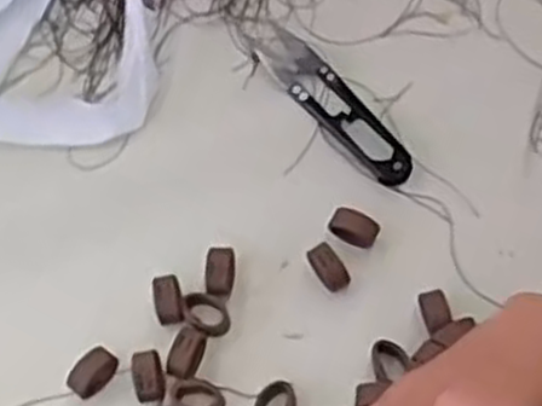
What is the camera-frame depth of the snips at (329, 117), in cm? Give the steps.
Edge pixels: (259, 28), (407, 182)
Physical size parallel to the image plane ≈ 9.9 cm
Apparent size = √((407 - 259)² + (182 - 28)²) = 214 px
Focal length ≈ 960 px
Depth = focal length · physical size / apparent size = 960 · 9.9 / 214 = 44.4 cm
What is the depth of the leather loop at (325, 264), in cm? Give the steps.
Edge pixels: (314, 246), (343, 291)
Physical size parallel to the image plane ≈ 2.2 cm
Apparent size = √((343 - 314)² + (291 - 246)²) = 54 px
Depth = focal length · physical size / apparent size = 960 · 2.2 / 54 = 39.1 cm
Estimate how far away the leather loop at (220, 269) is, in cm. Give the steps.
Edge pixels: (221, 246), (218, 298)
Physical size parallel to the image plane ≈ 2.2 cm
Apparent size = √((221 - 218)² + (298 - 246)²) = 52 px
Depth = focal length · physical size / apparent size = 960 · 2.2 / 52 = 40.6 cm
